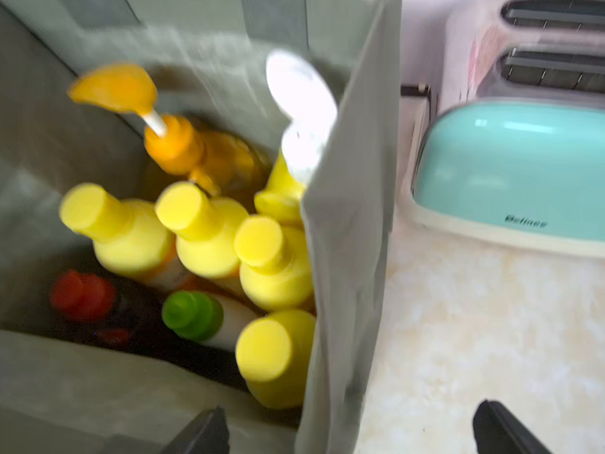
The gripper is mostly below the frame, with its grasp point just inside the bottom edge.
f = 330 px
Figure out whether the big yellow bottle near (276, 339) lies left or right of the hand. left
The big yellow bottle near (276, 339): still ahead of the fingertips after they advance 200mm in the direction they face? no
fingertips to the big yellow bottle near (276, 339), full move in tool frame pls left 39mm, down 30mm and forward 65mm
